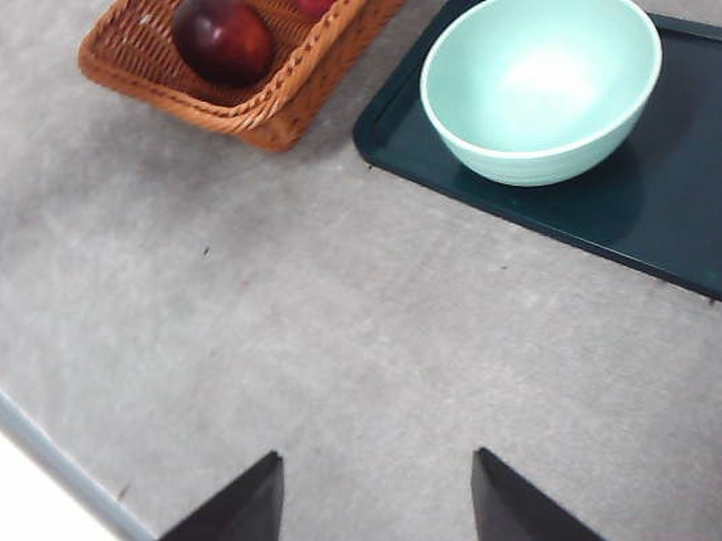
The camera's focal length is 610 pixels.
> To bring the dark tray @ [691, 204] to the teal bowl @ [536, 87], is the motion to the right or to the left in the image?
Left
> In the image, should the dark tray @ [691, 204] move up or down to reach the teal bowl @ [536, 87]?
Up
